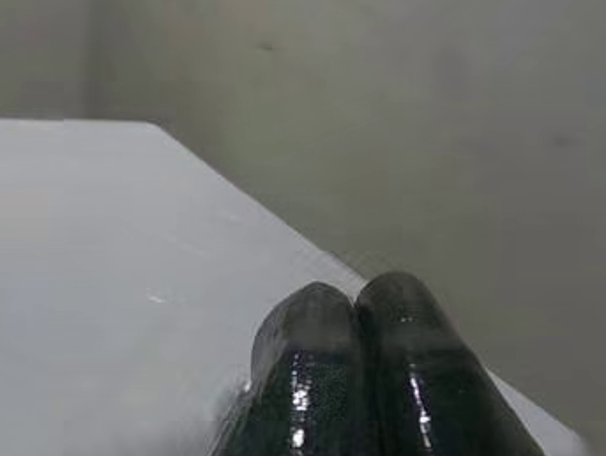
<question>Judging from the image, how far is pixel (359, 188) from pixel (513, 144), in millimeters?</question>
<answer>around 207 mm</answer>
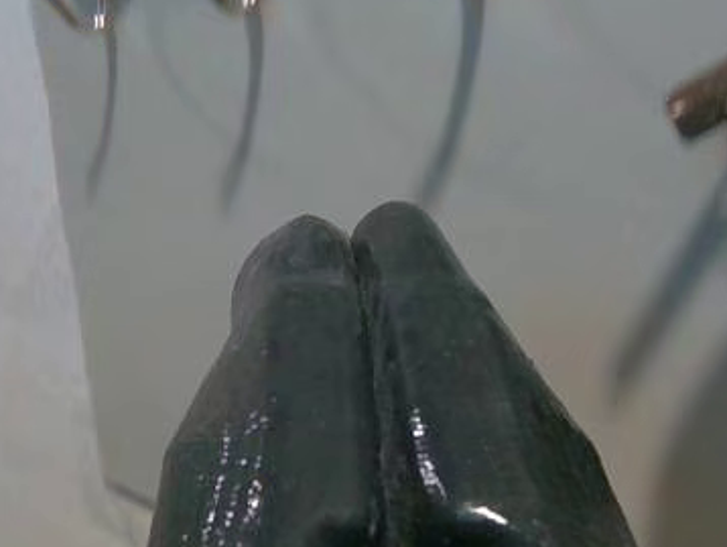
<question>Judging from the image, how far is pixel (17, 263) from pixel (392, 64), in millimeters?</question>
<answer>around 214 mm</answer>
